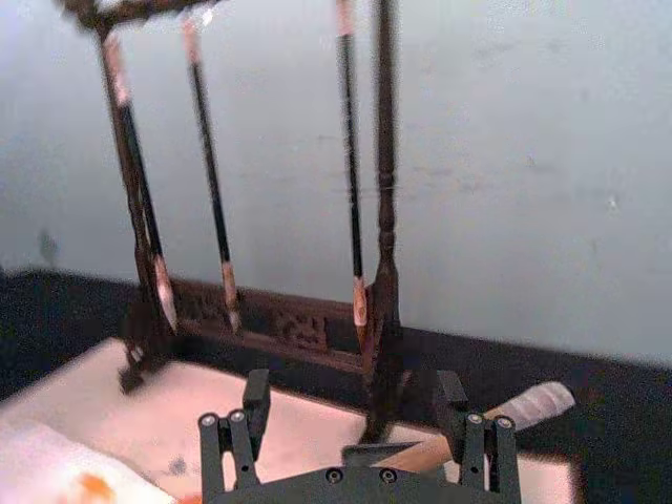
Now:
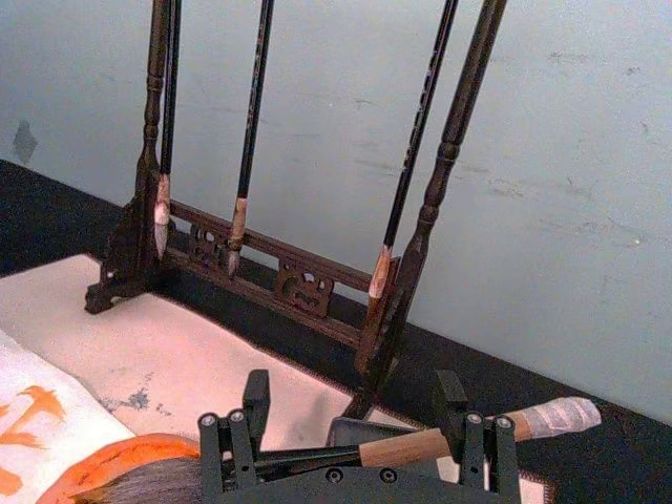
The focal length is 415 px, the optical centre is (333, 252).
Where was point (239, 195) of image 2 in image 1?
[223, 260]
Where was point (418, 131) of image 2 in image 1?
[353, 170]
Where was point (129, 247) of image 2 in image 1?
[145, 327]
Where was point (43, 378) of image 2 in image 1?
[91, 465]
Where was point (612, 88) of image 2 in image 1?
[542, 66]
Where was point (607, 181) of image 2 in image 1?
[565, 152]
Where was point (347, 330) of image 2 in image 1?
[348, 358]
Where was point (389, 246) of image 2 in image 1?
[359, 277]
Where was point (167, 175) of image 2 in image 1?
[160, 256]
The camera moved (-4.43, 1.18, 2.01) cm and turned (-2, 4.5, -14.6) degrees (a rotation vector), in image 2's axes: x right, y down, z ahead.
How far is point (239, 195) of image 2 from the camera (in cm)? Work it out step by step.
Same point in image 1: (223, 260)
Lens distortion: small
With the camera's turn undone = (223, 260) rotated by (2, -4.5, 14.6) degrees = (191, 213)
Shift in x = 191 − 239 = -48 px
Pixels from centre = 191 − 333 = -142 px
Depth = (focal length × move right − pixels from centre × move ahead) ÷ shift = (415 × (-4.43) − (-142) × 2.01) ÷ (-48) = (-1838.45 − (-285.42)) ÷ (-48) = -1553.03 ÷ (-48) = 32.4 cm
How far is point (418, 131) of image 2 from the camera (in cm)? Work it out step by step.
Same point in image 1: (353, 170)
Lens distortion: small
With the camera's turn undone = (353, 170) rotated by (2, -4.5, 14.6) degrees = (343, 159)
Shift in x = 343 − 418 = -75 px
Pixels from centre = 343 − 333 = 10 px
Depth = (focal length × move right − pixels from centre × move ahead) ÷ shift = (415 × (-4.43) − 10 × 2.01) ÷ (-75) = (-1838.45 − 20.1) ÷ (-75) = -1858.55 ÷ (-75) = 24.8 cm
